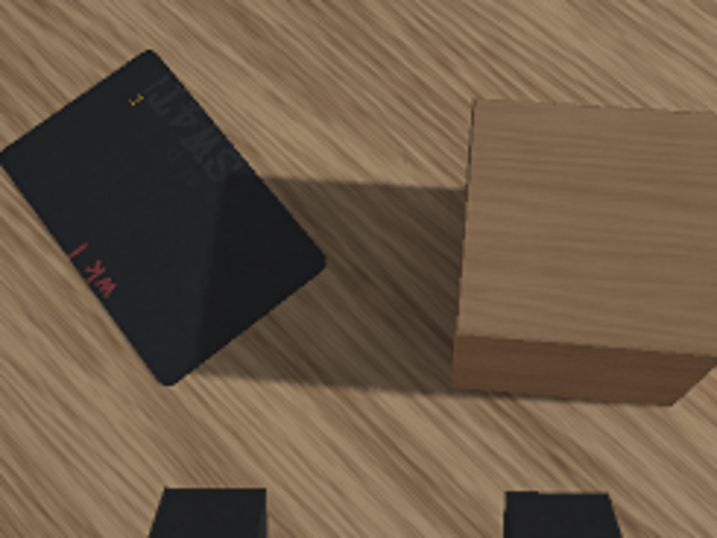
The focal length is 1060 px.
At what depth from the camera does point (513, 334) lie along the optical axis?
0.22m

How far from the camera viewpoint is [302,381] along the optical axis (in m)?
0.27

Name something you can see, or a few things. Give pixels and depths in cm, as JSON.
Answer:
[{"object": "card", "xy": [162, 217], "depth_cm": 28.8}, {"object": "cube", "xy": [592, 252], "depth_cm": 22.1}]

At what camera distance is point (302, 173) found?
11.42 inches

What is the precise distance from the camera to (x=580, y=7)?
0.30 metres

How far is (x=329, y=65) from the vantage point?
30.0cm

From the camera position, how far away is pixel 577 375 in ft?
0.79
